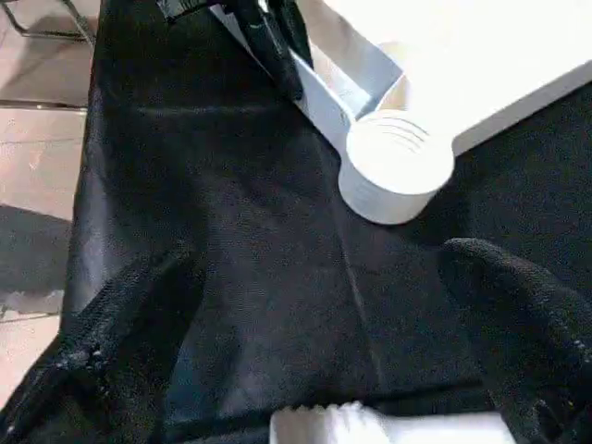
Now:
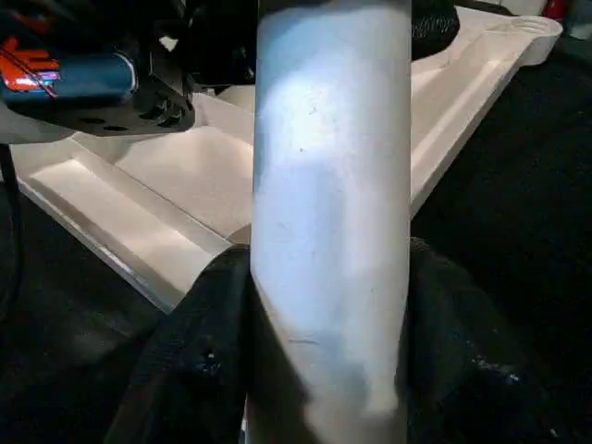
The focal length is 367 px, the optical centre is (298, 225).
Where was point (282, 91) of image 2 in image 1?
out of view
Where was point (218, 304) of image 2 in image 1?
on the gripper
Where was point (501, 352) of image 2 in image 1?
on the gripper
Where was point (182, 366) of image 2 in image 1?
on the gripper
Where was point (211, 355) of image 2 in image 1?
on the gripper
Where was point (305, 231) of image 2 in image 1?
out of view
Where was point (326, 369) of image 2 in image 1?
out of view
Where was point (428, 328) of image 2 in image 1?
on the gripper
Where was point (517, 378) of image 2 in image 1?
on the gripper
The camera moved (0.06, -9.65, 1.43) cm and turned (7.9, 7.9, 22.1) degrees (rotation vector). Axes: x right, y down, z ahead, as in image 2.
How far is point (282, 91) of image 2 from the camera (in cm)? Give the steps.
Same point in image 1: out of view, so can't triangulate
Depth by eye ≈ 8.4 cm
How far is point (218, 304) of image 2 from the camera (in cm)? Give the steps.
Same point in image 1: it moves with the camera, so can't triangulate
Depth by eye ≈ 7.3 cm
